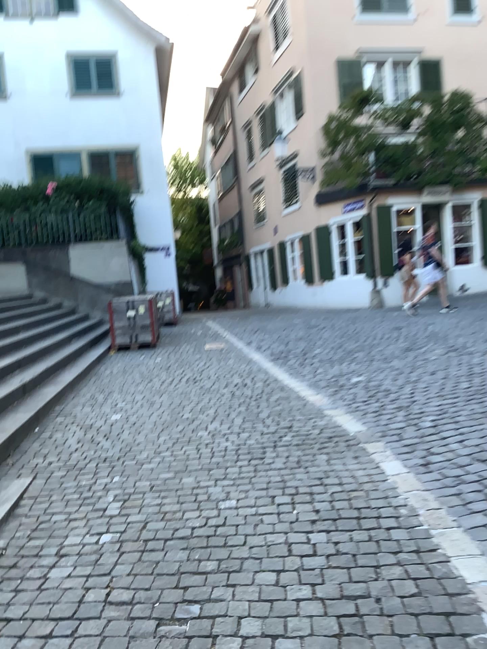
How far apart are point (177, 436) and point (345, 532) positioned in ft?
6.37

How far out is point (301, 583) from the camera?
2.22m

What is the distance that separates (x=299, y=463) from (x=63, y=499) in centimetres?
147

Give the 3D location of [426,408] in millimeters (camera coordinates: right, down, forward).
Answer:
(1491, 737, 4398)

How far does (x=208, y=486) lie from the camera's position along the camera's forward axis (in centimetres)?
324

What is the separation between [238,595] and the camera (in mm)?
2172

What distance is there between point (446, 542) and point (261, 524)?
872mm

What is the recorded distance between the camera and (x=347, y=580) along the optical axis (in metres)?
2.22

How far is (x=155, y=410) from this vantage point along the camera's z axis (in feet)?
16.3

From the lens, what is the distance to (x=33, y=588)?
232 cm

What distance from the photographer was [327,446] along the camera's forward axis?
3818 millimetres

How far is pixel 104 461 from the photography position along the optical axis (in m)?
3.80

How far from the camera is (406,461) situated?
342 centimetres

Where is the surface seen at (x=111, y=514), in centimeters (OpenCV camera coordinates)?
(-71, 108, 295)

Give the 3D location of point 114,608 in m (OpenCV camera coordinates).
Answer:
(-0.51, 1.15, 2.15)

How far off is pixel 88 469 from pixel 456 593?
8.03 ft
